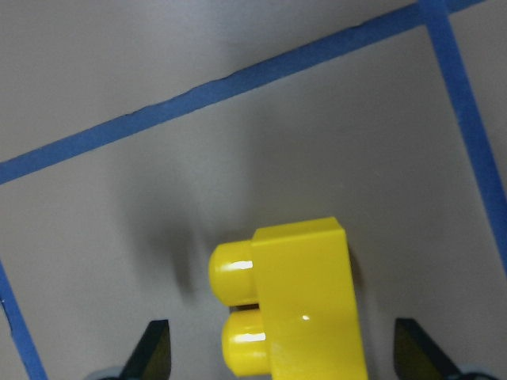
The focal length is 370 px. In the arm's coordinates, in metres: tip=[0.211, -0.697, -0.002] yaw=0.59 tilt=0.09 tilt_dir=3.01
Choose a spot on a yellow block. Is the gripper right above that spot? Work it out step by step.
Yellow block: at (305, 304)
Spot straight below the gripper: (284, 323)
Error right in the picture ~ 0.008 m
Error up in the picture ~ 0.019 m
Picture right, in the arm's axes = (cos(yaw), sin(yaw)) = (cos(0.59), sin(0.59)) = (0.831, 0.556)
Picture up, in the arm's axes = (-sin(yaw), cos(yaw)) = (-0.556, 0.831)
Move = error right * picture right + error up * picture up = 0.008 * (0.831, 0.556) + 0.019 * (-0.556, 0.831) = (-0.004, 0.020) m
Target = tip + move = (0.211, -0.697) + (-0.004, 0.020) = (0.207, -0.677) m
Length of the move = sqrt((-0.004)**2 + 0.020**2) = 0.02040 m
Lined up (within 0.02 m)? 0.02040 >= 0.02, so no
